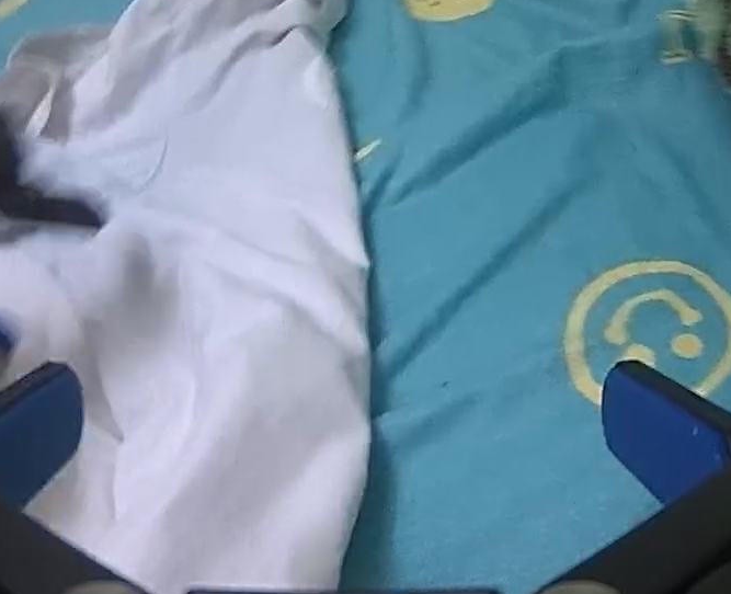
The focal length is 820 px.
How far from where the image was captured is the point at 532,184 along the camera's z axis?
0.371 meters

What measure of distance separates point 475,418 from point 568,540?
6.1cm

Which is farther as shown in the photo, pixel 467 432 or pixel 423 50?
pixel 423 50

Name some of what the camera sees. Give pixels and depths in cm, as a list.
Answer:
- bed (505, 178): 37.8 cm

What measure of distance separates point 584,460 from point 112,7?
0.623 meters

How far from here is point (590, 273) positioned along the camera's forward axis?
33.0 centimetres

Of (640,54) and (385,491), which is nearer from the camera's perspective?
(385,491)

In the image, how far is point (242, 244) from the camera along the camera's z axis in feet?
1.230

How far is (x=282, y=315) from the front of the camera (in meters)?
0.324

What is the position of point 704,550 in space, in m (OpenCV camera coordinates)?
(0.031, 0.024, 0.068)

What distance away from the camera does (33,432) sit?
0.370 feet

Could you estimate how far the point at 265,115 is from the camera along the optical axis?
43.4 centimetres

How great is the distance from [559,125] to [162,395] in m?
0.233

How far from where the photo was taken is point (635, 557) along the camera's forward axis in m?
0.068

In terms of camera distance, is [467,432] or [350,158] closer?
[467,432]

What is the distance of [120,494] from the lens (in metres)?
0.280

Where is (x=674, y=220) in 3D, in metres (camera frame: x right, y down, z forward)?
(0.136, -0.031, 0.342)

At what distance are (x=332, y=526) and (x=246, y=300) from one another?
0.389 feet
